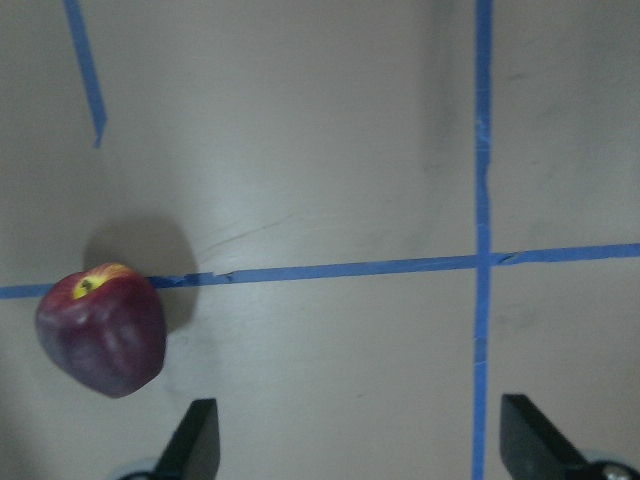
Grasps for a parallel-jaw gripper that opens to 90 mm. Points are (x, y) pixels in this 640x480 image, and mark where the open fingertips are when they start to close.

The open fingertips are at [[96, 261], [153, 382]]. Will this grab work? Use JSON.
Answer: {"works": true}

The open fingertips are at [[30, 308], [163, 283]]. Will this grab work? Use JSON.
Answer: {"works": true}

